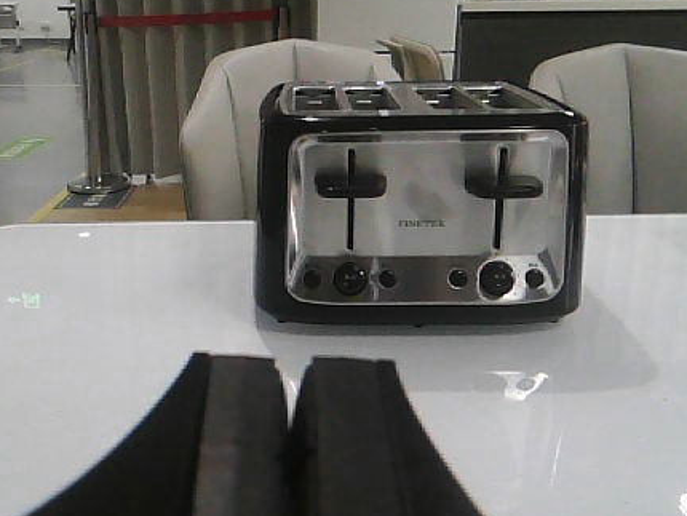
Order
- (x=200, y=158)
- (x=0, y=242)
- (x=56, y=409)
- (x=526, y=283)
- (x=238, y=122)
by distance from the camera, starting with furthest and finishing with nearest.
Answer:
1. (x=238, y=122)
2. (x=200, y=158)
3. (x=0, y=242)
4. (x=526, y=283)
5. (x=56, y=409)

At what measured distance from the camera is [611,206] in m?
1.503

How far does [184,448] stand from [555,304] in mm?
591

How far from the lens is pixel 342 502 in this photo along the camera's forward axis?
3.31 inches

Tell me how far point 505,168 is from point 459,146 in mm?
41

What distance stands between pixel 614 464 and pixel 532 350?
0.155 metres

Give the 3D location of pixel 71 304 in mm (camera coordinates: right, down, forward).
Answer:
(-247, 42, 700)

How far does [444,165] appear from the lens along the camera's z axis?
2.026ft

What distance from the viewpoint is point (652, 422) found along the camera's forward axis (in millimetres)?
530

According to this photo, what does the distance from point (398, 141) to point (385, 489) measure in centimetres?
53.4

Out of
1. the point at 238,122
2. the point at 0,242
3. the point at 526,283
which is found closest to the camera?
the point at 526,283

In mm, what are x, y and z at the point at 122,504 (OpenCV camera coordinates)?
(-22, 25, 78)

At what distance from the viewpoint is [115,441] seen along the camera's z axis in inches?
19.27

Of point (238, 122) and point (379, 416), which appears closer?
point (379, 416)

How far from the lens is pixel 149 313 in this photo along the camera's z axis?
0.683m

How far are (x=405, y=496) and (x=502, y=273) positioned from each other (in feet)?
1.864

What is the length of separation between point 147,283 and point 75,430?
10.38 inches

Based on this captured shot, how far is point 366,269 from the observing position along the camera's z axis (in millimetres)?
633

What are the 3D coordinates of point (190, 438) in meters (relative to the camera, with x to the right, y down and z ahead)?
(-0.018, 0.022, 0.093)

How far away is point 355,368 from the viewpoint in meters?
0.115

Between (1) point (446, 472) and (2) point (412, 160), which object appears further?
(2) point (412, 160)

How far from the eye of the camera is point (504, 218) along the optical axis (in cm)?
63.3

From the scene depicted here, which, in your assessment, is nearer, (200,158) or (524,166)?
(524,166)
